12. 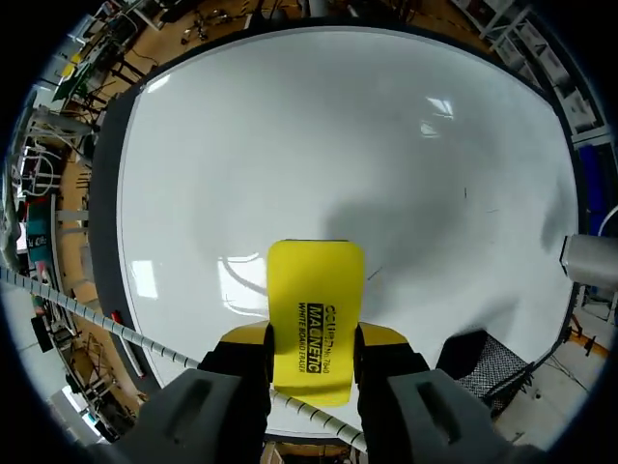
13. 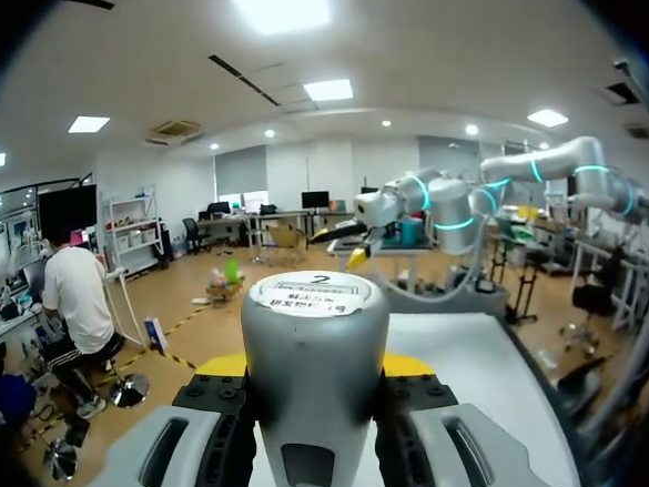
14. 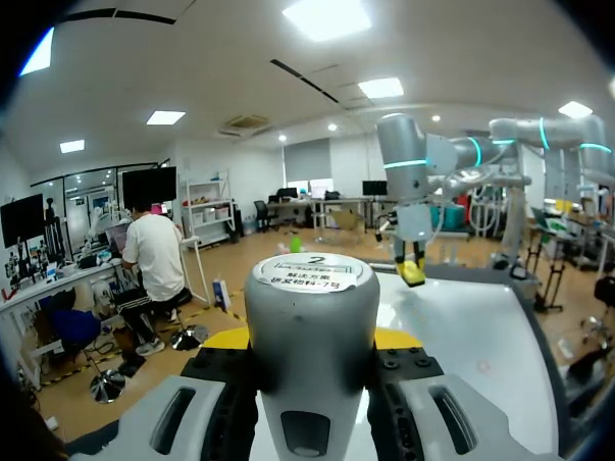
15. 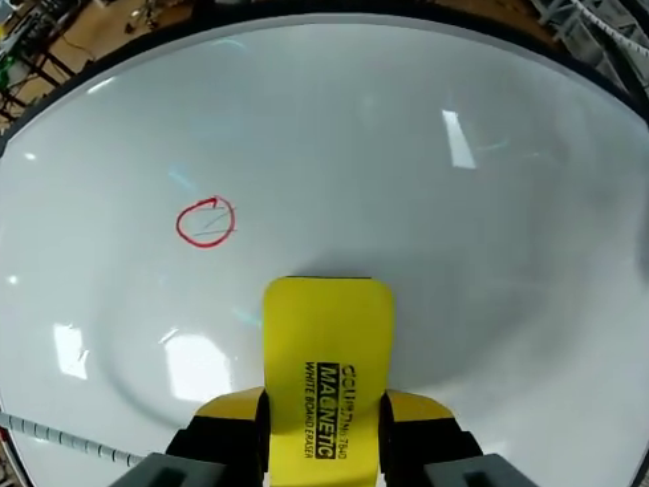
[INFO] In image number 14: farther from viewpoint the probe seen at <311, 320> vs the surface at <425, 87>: the surface at <425, 87>
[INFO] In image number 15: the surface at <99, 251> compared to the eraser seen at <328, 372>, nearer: the eraser seen at <328, 372>
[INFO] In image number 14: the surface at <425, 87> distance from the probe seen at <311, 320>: 368.1 cm
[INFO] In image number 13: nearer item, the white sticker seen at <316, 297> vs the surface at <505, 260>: the white sticker seen at <316, 297>
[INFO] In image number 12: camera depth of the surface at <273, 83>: 17.2 cm
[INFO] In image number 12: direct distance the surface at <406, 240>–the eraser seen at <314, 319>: 12.2 cm
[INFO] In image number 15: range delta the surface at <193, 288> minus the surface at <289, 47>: -2.0 cm
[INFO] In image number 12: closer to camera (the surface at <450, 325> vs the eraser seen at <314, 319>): the eraser seen at <314, 319>
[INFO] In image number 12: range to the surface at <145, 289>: 19.9 cm
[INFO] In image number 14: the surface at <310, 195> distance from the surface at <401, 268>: 545.1 cm
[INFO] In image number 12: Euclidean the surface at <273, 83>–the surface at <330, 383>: 26.5 cm
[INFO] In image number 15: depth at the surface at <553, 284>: 12.3 cm
